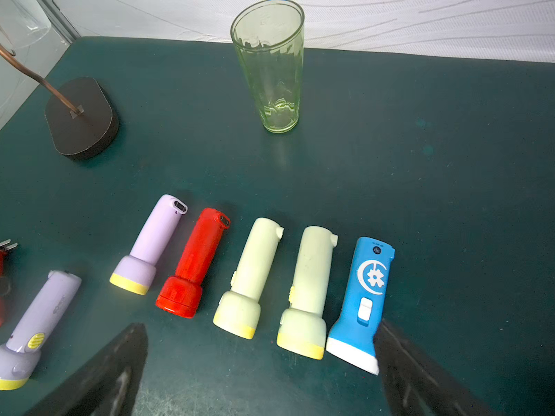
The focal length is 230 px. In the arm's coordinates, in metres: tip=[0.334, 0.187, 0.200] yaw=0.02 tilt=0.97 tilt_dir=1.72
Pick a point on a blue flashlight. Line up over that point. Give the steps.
Blue flashlight: pixel (361, 299)
Going straight down, the gripper lands at: (285, 337)
Gap right in the image ≈ 0.076 m
Gap up in the image ≈ 0.031 m
Image right, in the arm's axes = (cos(yaw), sin(yaw)) = (cos(0.02), sin(0.02)) = (1.000, 0.020)
Image up, in the arm's axes = (-sin(yaw), cos(yaw)) = (-0.020, 1.000)
Move = gap right * image right + gap up * image up = 0.076 * (1.000, 0.020) + 0.031 * (-0.020, 1.000) = (0.075, 0.033) m
Goal = tip + move = (0.334, 0.187) + (0.075, 0.033) = (0.409, 0.220) m
Length of the move = sqrt(0.075^2 + 0.033^2) = 0.082 m
Lined up to begin with (within 0.02 m)? 0.082 >= 0.02, so no
